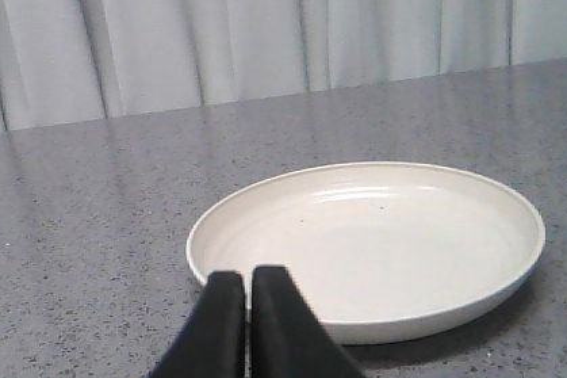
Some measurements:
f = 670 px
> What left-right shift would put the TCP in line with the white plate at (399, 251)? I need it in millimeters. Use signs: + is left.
-97
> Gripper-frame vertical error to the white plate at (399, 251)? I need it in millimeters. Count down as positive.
129
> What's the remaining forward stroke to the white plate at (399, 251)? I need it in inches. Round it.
9
